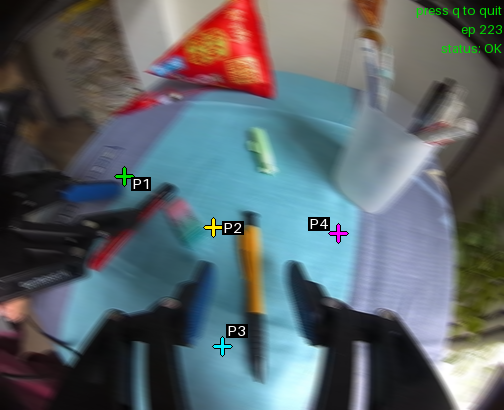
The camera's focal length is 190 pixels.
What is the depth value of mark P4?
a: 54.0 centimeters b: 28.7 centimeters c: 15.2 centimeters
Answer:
c: 15.2 centimeters
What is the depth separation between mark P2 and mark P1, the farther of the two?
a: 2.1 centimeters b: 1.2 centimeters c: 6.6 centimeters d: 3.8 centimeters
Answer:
d: 3.8 centimeters
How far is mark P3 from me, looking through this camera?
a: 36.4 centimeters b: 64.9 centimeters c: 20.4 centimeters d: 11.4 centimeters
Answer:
d: 11.4 centimeters
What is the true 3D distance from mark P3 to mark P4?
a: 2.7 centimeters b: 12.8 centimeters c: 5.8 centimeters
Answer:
b: 12.8 centimeters
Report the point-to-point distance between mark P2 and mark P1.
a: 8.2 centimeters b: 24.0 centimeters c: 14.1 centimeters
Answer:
c: 14.1 centimeters
